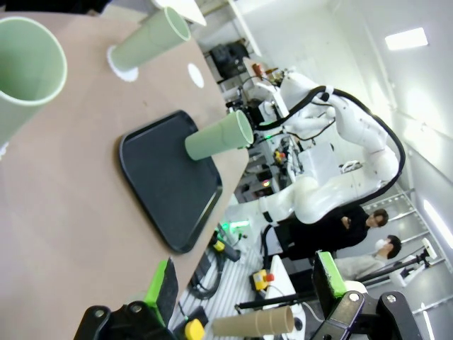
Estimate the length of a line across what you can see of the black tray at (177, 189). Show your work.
True size ≈ 26.3 cm
Edge pixels: (148, 125), (200, 233)
Apparent size = √((200 − 148)² + (233 − 125)²) = 120 px
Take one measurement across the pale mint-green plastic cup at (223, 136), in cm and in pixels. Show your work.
True size ≈ 17.3 cm
Edge pixels: (188, 154), (249, 124)
Apparent size = √((249 − 188)² + (154 − 124)²) = 68 px
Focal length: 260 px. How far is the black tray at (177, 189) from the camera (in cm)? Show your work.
Distance from the camera = focal length × true size ÷ apparent size = 260 × 26.3 ÷ 120 = 57.0 cm
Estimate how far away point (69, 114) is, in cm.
34.9
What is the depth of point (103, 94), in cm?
43.2
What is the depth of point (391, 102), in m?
3.388
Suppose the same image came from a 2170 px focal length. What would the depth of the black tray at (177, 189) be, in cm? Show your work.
Distance from the camera = focal length × true size ÷ apparent size = 2170 × 26.3 ÷ 120 = 475.6 cm
